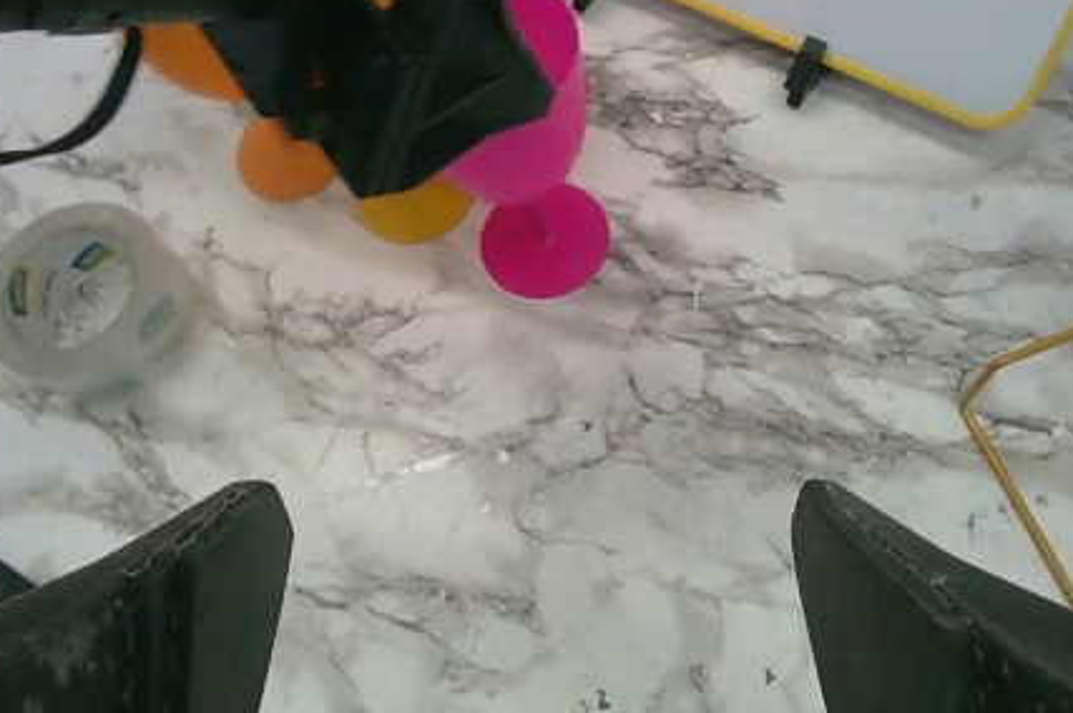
Checking: how far is the marble near (546, 648) from the tape roll near (89, 294)?
Answer: Approx. 35.3cm
How wide does the hand have to open to take the tape roll?
Answer: Approx. 10.5cm
farther from camera: the tape roll or the marble?
Answer: The tape roll
